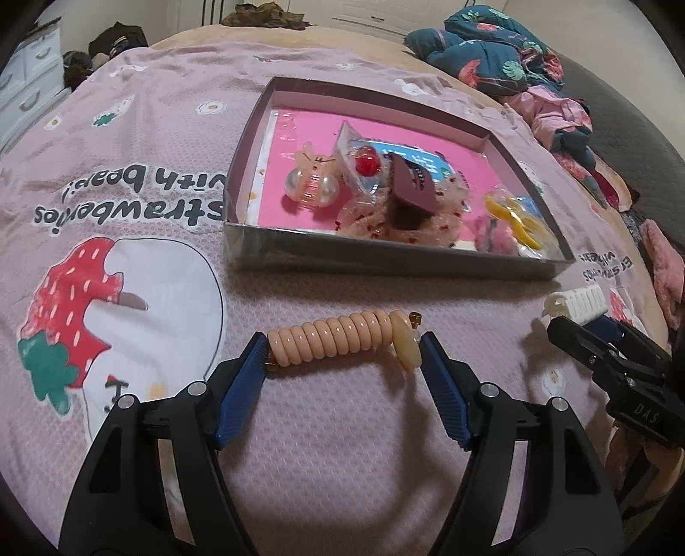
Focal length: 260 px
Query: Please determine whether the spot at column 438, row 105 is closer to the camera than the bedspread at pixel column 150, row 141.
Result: No.
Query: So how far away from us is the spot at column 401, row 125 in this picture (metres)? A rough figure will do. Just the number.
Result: 0.29
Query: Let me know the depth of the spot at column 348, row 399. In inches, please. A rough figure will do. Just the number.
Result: 5
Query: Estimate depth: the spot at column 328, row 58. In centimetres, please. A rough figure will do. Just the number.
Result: 39
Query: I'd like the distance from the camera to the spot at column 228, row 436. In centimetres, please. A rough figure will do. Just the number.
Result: 6
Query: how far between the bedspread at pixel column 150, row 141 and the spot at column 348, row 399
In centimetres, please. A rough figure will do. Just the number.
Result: 26
